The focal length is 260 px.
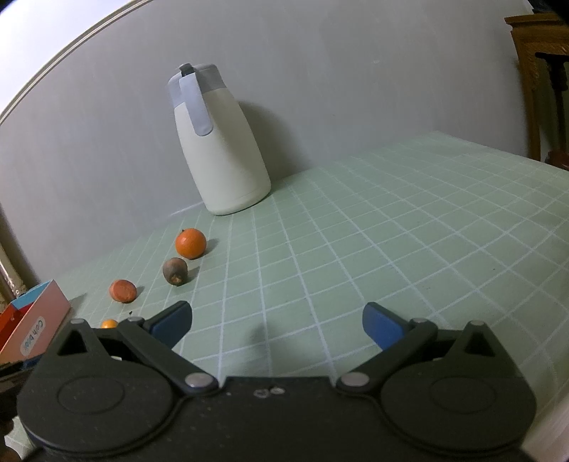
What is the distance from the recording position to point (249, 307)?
0.216 m

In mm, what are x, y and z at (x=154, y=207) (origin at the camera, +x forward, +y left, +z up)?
(562, 285, 78)

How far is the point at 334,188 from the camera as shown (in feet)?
1.285

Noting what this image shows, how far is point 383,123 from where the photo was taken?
0.517 meters

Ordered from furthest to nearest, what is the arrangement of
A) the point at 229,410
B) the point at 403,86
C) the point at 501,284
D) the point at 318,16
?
the point at 403,86 > the point at 318,16 > the point at 501,284 > the point at 229,410

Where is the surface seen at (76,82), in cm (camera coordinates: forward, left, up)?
(40.9, 48.4, 38.2)

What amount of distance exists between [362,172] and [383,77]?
0.896ft

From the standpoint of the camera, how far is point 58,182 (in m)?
0.504

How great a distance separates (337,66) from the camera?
1.514 ft

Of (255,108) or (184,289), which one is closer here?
(184,289)

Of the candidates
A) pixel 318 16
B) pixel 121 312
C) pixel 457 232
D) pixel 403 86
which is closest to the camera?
pixel 457 232

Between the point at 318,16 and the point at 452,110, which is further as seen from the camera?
the point at 452,110

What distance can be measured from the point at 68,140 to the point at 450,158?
817 millimetres

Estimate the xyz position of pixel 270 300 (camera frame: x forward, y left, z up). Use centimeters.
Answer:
(21.6, 0.6, -4.9)

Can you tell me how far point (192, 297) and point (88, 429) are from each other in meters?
0.233

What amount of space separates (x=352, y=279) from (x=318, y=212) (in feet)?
0.502

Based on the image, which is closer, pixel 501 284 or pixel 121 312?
pixel 501 284

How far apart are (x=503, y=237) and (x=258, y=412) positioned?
0.232m

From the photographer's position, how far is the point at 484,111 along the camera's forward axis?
1.648 ft

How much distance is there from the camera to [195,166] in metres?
0.419

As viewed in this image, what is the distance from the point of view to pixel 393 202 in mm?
291

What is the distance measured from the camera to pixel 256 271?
0.861 feet

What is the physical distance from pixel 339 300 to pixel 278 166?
0.413 m
